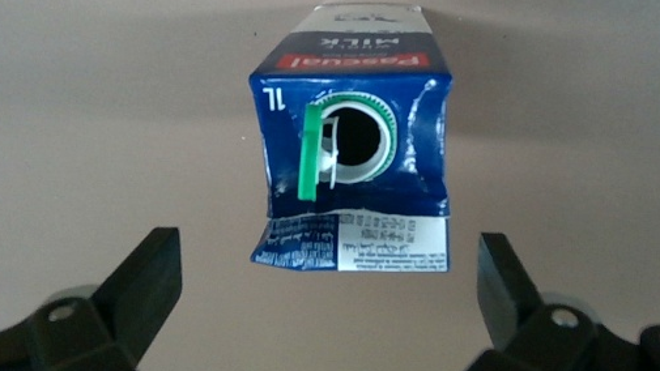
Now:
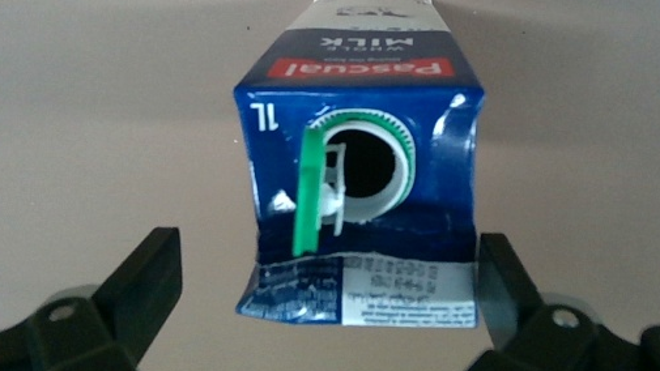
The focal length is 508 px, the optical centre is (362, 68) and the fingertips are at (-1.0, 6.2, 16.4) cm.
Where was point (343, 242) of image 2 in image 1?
[338, 201]
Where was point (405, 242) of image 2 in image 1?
[389, 200]
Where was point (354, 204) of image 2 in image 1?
[346, 170]
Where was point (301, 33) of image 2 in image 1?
[303, 35]
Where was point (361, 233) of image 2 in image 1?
[352, 193]
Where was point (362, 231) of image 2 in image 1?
[353, 192]
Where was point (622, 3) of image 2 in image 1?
[593, 9]
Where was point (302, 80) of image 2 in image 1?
[304, 70]
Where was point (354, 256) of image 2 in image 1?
[347, 213]
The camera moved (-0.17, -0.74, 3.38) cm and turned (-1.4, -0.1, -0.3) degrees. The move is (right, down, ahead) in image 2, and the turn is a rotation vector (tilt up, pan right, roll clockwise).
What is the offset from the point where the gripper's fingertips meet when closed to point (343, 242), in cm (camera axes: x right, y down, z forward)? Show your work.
Match in image 1: (338, 201)
Lens distortion: small
With the camera's turn undone = (338, 201) rotated by (1.4, 0.1, 0.3) degrees = (338, 188)
Shift in y = 188 - 242 = -54 px
Pixels from centre = 188 - 68 = 120 px
Depth = (focal length * move down - pixels from centre * move ahead) / shift = (508 * (-0.74) - 120 * 3.38) / (-54) = (-375.92 - 405.6) / (-54) = -781.52 / (-54) = 14.5 cm
Right of the camera = (x - centre x) * depth / focal length = (343 - 362) * 14.5 / 508 = -0.5 cm
Down from the camera = (y - centre y) * depth / focal length = (242 - 68) * 14.5 / 508 = 5.0 cm
Offset = (right, down, depth) - fingertips = (-0.5, 5.0, 14.5) - (-1.0, 6.2, 16.4) = (0.5, -1.2, -1.9) cm
Between the fingers? maybe
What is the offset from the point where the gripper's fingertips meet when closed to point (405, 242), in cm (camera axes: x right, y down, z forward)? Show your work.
Match in image 1: (389, 200)
Lens distortion: small
With the camera's turn undone = (389, 200) rotated by (1.4, 0.1, 0.3) degrees = (389, 187)
Shift in y = 187 - 242 = -55 px
Pixels from centre = 187 - 68 = 119 px
Depth = (focal length * move down - pixels from centre * move ahead) / shift = (508 * (-0.74) - 119 * 3.38) / (-55) = (-375.92 - 402.22) / (-55) = -778.14 / (-55) = 14.1 cm
Right of the camera = (x - centre x) * depth / focal length = (405 - 362) * 14.1 / 508 = 1.2 cm
Down from the camera = (y - centre y) * depth / focal length = (242 - 68) * 14.1 / 508 = 4.8 cm
Offset = (right, down, depth) - fingertips = (1.2, 4.8, 14.1) - (-1.0, 6.2, 16.4) = (2.2, -1.4, -2.3) cm
Between the fingers? maybe
